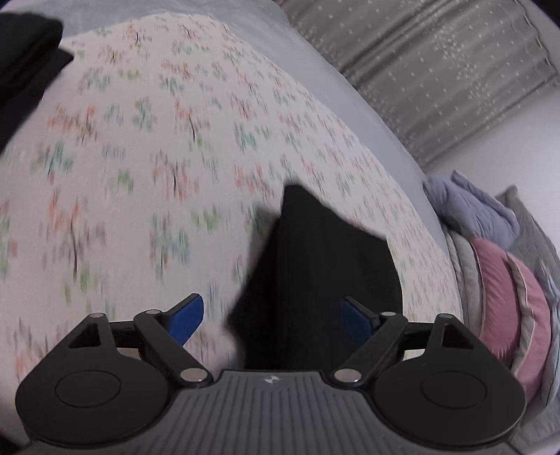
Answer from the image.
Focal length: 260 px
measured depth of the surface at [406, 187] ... 828 millimetres.
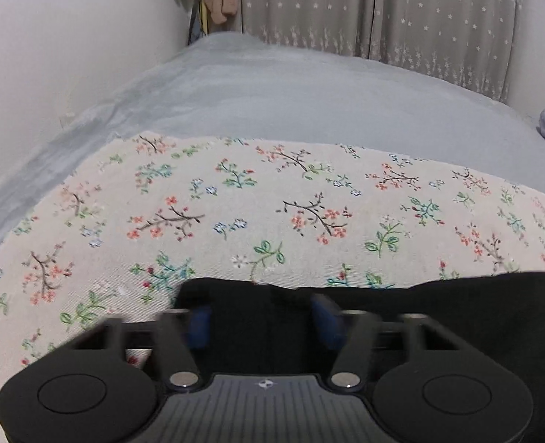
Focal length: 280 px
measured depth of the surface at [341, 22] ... 1409 millimetres.
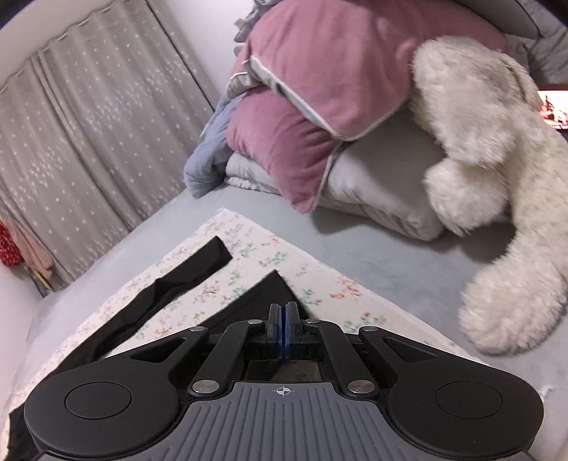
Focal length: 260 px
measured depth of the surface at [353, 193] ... 284 millimetres.
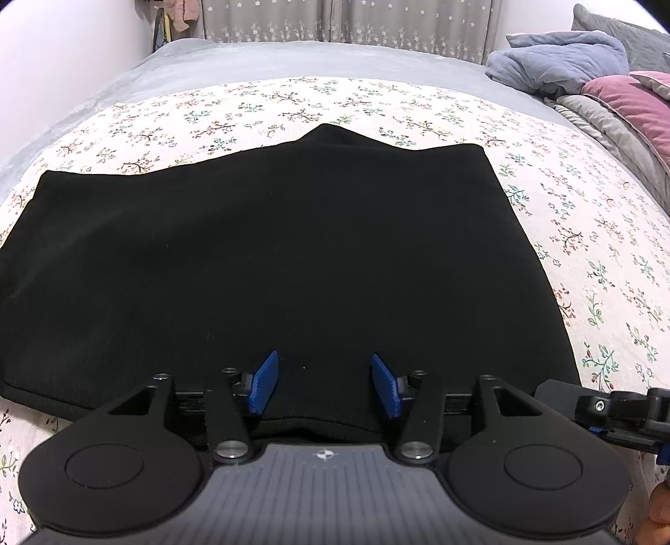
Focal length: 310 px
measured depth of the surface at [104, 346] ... 140 millimetres.
